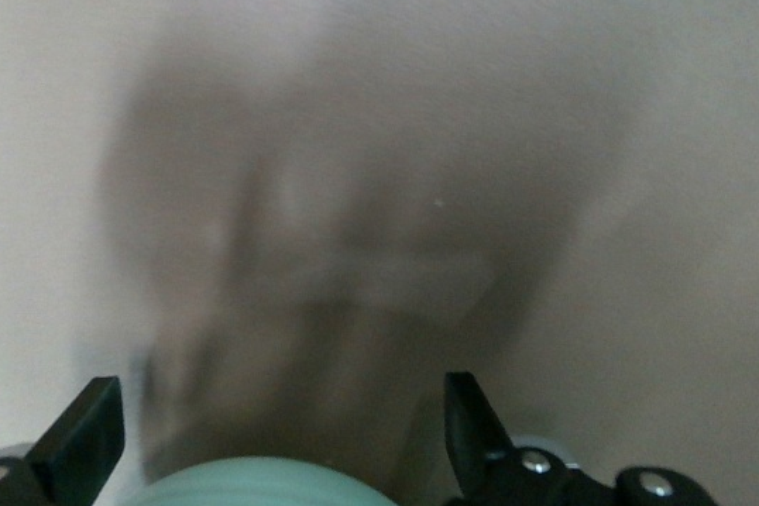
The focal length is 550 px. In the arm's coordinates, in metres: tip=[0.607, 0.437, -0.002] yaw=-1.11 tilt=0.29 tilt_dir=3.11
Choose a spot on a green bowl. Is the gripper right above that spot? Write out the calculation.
Green bowl: pixel (239, 486)
Going straight down, the gripper lands at: (286, 381)
Offset right in the image ≈ -0.008 m
Offset up in the image ≈ -0.015 m
Image right, in the arm's axes = (cos(yaw), sin(yaw)) = (cos(-1.11), sin(-1.11)) = (0.445, -0.896)
Image up, in the arm's axes = (-sin(yaw), cos(yaw)) = (0.896, 0.445)
Move = offset right · image right + offset up · image up = -0.008 · (0.445, -0.896) + (-0.015) · (0.896, 0.445) = (-0.017, 0.000) m
Goal = tip + move = (0.607, 0.437) + (-0.017, 0.000) = (0.590, 0.437) m
Distance to move = √((-0.017)² + 0.000²) = 0.017 m
Lined up (within 0.02 m)? 0.017 < 0.02, so yes
